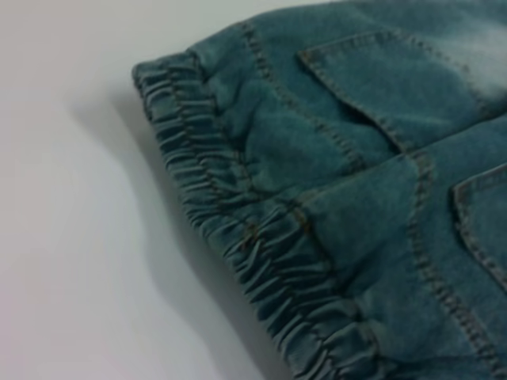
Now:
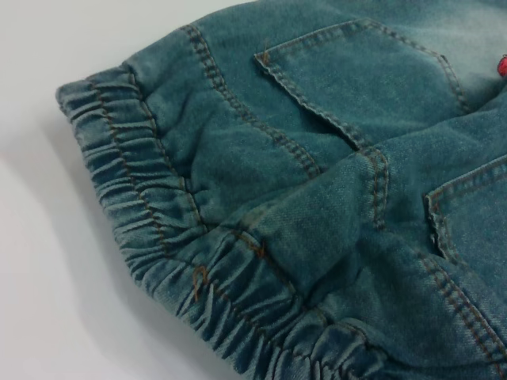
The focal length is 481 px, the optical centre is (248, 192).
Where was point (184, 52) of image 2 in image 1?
[238, 44]
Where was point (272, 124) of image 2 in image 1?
[314, 113]
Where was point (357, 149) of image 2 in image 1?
[391, 140]
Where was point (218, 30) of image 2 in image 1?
[267, 28]
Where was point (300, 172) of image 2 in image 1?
[340, 156]
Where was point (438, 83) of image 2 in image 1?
[460, 89]
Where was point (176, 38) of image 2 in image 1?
[232, 31]
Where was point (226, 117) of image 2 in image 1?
[274, 103]
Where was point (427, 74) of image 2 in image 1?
[451, 81]
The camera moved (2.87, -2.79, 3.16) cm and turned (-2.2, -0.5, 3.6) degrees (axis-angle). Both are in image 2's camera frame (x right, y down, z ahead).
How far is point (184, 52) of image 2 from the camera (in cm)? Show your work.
Match in image 1: (238, 44)
Lens distortion: small
Without the rotation = (238, 44) rotated by (2.2, 0.5, -3.6) degrees = (232, 24)
Disparity in x = 232 − 184 = 48 px
Pixels from centre = 232 − 248 = -16 px
Depth = (focal length × move right − pixels from centre × move ahead) ÷ disparity = (481 × 2.87 − (-16) × 3.16) ÷ 48 = (1380.47 − (-50.56)) ÷ 48 = 1431.03 ÷ 48 = 29.8 cm
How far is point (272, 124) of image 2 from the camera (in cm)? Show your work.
Match in image 1: (314, 113)
Lens distortion: small
Without the rotation = (314, 113) rotated by (2.2, 0.5, -3.6) degrees = (313, 90)
Disparity in x = 313 − 272 = 41 px
Pixels from centre = 313 − 248 = 65 px
Depth = (focal length × move right − pixels from centre × move ahead) ÷ disparity = (481 × 2.87 − 65 × 3.16) ÷ 41 = (1380.47 − 205.4) ÷ 41 = 1175.07 ÷ 41 = 28.7 cm
